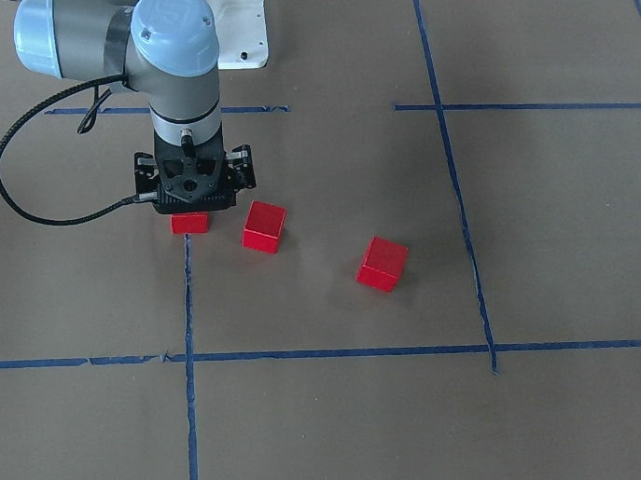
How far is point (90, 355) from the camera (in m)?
0.83
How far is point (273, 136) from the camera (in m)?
0.98
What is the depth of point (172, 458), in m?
0.78
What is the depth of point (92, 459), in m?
0.78
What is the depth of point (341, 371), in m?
0.84
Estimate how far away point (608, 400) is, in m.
0.84
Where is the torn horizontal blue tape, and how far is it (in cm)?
(17, 363), 82.1 cm
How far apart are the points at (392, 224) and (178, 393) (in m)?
0.39
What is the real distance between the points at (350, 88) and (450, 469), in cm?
59.1
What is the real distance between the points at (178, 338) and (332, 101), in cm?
45.8
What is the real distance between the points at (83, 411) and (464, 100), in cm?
74.8
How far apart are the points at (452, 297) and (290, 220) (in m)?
0.25
